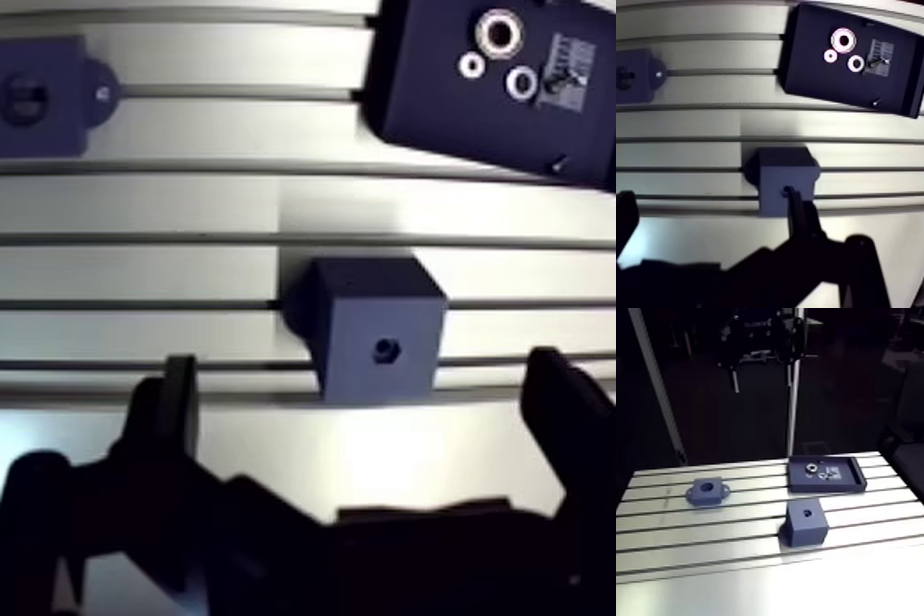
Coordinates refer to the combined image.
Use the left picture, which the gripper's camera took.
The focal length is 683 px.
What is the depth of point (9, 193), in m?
0.44
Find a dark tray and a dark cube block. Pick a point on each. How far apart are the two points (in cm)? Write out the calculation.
Dark tray: pixel (613, 117), depth ≈ 43.5 cm
Dark cube block: pixel (370, 326), depth ≈ 41.7 cm
Gap in the image plane ≈ 24.4 cm
Depth gap = 43.5 − 41.7 = 1.8 cm
Total distance = √(gap in the image plane² + depth gap²) = √(24.4² + 1.8²) = 24.5 cm
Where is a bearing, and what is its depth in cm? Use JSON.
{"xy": [499, 32], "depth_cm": 40.7}
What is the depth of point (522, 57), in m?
0.42
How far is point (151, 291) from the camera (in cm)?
47.4
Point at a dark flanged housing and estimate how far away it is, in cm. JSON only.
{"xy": [20, 97], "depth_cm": 40.0}
